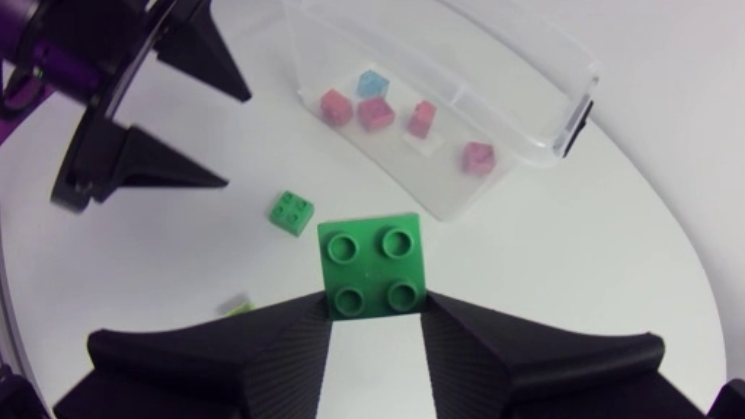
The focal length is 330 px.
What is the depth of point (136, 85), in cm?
36.8
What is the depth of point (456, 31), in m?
0.331
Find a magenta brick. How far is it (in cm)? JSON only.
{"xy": [376, 114], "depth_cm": 28.5}
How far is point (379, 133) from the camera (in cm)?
30.7
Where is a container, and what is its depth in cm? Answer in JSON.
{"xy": [412, 24], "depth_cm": 36.0}
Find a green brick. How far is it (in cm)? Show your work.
Position in the image: (370, 248)
Edge pixels: (323, 273), (422, 262)
Size in the image = sqrt((422 - 323)^2 + (273 - 262)^2) = 100 px
Real size ≈ 3.1 cm
Distance from the camera = focal length * real size / size in the image = 330 * 3.1 / 100 = 10.2 cm
